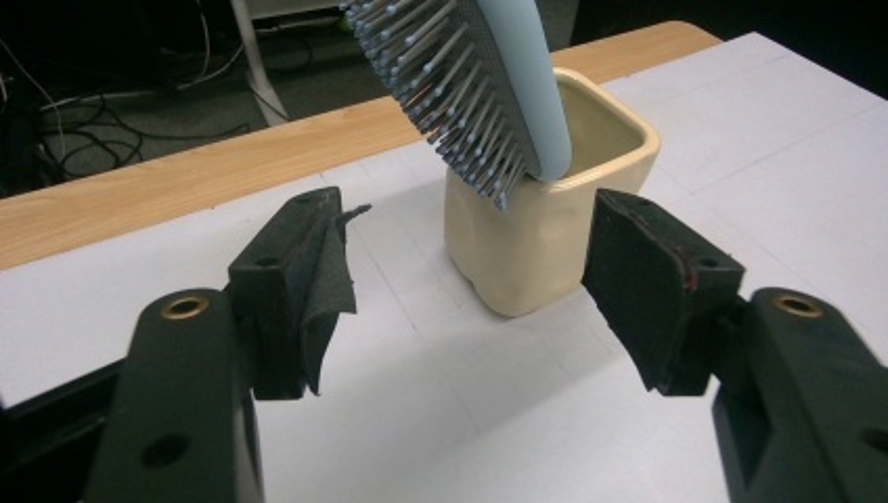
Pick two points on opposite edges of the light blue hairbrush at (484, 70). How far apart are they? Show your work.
Real size ≈ 4.4 cm
Opposite edges: (407, 114), (542, 38)
Apparent size = √((542 − 407)² + (114 − 38)²) = 155 px
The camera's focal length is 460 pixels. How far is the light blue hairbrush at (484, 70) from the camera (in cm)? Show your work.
Distance = focal length × real size ÷ apparent size = 460 × 4.4 ÷ 155 = 13.1 cm
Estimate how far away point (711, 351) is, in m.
0.082
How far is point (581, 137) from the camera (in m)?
0.253
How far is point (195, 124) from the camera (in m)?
1.477
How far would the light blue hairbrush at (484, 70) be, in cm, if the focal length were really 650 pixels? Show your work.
Distance = focal length × real size ÷ apparent size = 650 × 4.4 ÷ 155 = 18.5 cm
